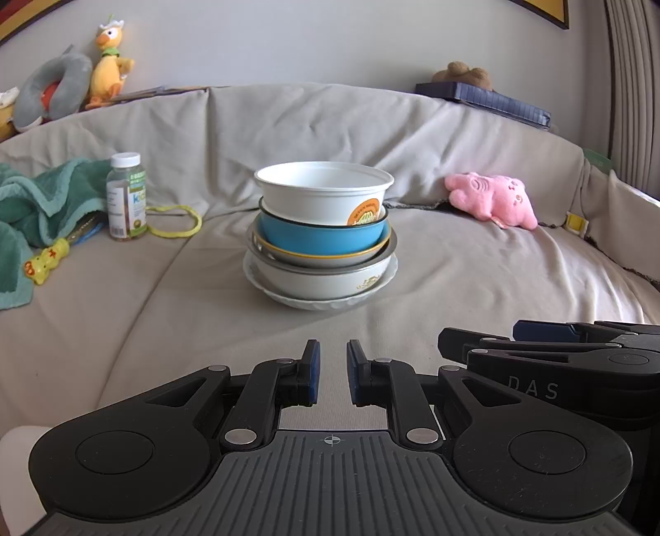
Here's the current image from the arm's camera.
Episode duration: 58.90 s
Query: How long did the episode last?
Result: 58.90 s
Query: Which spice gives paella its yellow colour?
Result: Saffron
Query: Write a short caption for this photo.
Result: Robot gripper facing a sofa with stacked bowls
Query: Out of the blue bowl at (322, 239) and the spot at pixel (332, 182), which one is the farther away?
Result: spot at pixel (332, 182)
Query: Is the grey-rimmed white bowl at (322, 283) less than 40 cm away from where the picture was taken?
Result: yes
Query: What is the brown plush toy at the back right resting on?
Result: A dark blue box-like object
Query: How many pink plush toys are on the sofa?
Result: There is one pink plush toy.
